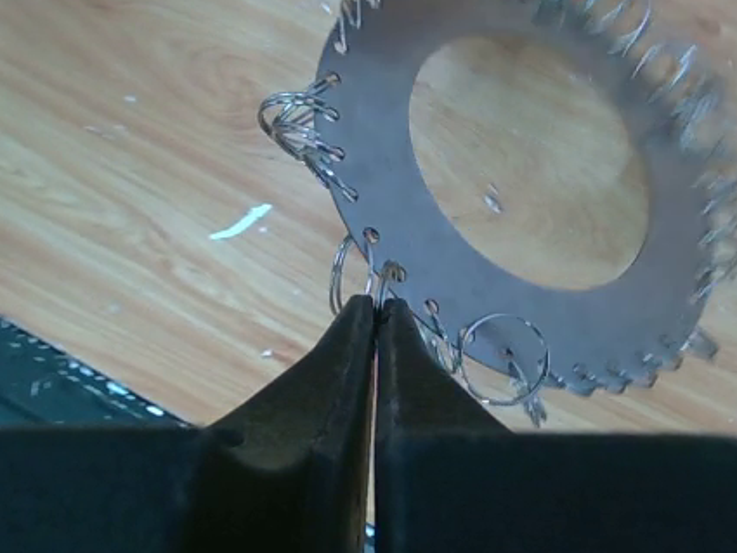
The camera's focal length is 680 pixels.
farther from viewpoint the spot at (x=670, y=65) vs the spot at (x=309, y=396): the spot at (x=670, y=65)
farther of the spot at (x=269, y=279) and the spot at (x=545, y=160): the spot at (x=269, y=279)
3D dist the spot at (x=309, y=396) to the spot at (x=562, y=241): 192 mm
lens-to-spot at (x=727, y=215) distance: 239 mm
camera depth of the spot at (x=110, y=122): 305 mm
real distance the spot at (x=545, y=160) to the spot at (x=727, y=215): 69 mm
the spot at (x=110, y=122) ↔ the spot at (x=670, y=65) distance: 236 mm
